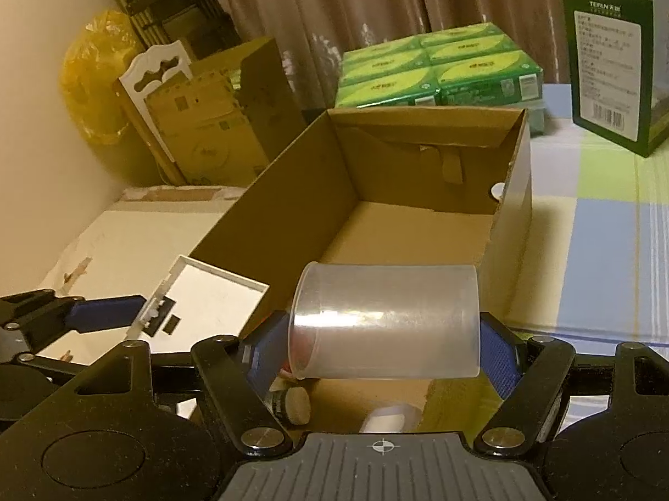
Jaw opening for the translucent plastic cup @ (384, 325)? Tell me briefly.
Maybe 40 millimetres.

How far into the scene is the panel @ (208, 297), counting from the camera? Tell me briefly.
Roughly 224 millimetres from the viewpoint.

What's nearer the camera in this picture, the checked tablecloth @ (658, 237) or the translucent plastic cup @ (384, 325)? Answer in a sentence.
The translucent plastic cup is closer to the camera.

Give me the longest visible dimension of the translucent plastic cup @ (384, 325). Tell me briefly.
close to 63 millimetres

